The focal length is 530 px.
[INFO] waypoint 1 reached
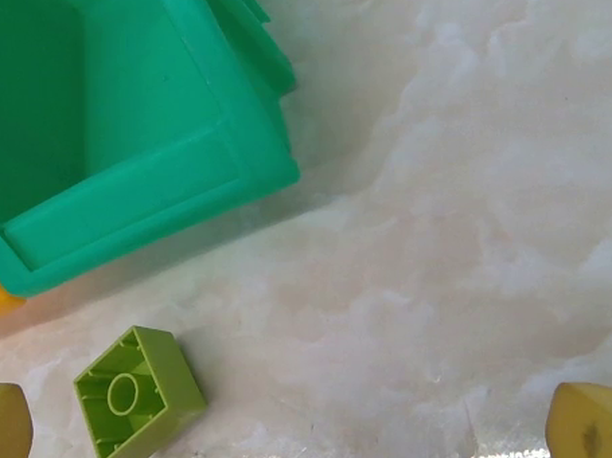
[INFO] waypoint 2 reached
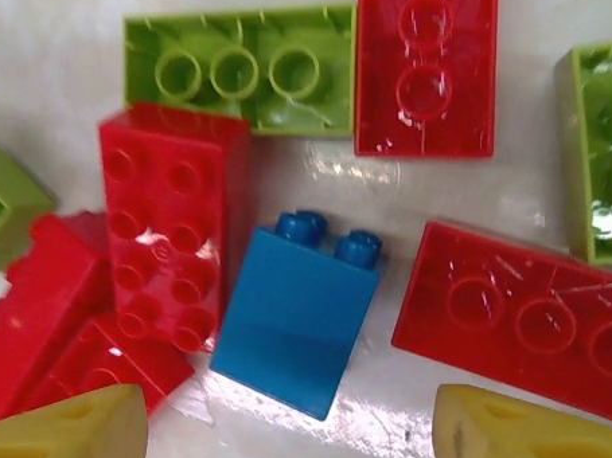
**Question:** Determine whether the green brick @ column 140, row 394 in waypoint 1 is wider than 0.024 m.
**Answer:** yes

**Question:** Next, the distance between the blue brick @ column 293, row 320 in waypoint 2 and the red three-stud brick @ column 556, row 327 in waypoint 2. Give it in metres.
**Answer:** 0.06 m

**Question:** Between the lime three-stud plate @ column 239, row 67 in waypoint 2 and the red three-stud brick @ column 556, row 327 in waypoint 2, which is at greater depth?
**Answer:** the lime three-stud plate

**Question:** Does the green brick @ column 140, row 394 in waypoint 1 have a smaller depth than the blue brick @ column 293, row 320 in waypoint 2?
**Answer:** no

